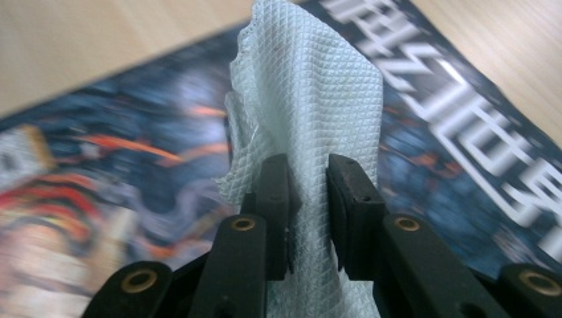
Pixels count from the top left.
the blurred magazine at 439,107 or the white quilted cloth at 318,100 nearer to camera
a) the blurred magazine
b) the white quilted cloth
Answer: b
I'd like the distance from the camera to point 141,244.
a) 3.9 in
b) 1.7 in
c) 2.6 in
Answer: a
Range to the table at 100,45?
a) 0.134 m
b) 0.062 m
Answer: a
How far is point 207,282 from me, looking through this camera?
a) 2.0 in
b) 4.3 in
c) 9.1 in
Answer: a
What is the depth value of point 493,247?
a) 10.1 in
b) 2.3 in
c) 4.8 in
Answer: c
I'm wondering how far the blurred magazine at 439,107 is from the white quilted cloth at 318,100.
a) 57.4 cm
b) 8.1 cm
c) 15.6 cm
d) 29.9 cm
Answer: b
